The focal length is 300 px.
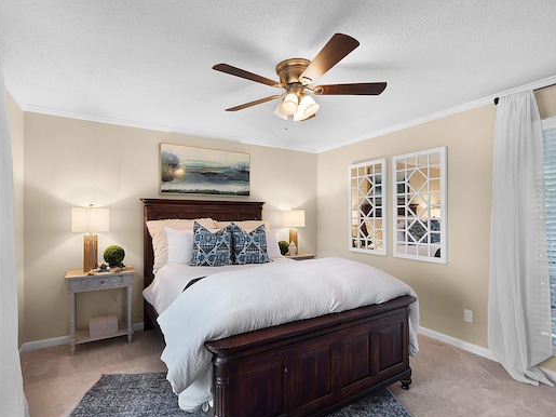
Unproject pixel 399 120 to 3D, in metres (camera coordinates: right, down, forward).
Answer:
(1.47, -1.07, 3.77)

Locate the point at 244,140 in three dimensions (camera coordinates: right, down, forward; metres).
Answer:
(-0.52, -1.00, 4.42)

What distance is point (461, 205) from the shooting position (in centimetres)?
335

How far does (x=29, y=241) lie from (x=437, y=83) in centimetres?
430

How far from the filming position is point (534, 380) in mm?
2653

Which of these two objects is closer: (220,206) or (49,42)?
(49,42)

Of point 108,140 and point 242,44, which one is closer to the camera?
point 242,44

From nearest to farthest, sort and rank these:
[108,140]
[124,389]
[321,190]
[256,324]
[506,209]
[256,324], [124,389], [506,209], [108,140], [321,190]

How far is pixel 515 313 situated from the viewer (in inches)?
108

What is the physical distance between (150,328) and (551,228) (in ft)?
13.7

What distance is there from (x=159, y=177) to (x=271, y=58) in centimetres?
224

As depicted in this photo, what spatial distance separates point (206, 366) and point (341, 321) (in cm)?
93

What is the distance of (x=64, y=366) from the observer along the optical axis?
260 cm

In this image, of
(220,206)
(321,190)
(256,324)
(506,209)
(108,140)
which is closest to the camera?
(256,324)

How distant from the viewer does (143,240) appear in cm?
356

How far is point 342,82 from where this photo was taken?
2.66 metres

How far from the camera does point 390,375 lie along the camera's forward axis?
236 cm

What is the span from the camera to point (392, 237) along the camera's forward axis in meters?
4.03

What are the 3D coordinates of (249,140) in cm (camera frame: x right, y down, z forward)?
(-44, -101, 446)

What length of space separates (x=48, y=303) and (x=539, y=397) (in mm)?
4559

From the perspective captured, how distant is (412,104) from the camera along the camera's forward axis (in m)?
3.26

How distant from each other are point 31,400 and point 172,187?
2.47 meters

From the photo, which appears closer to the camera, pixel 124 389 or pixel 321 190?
pixel 124 389
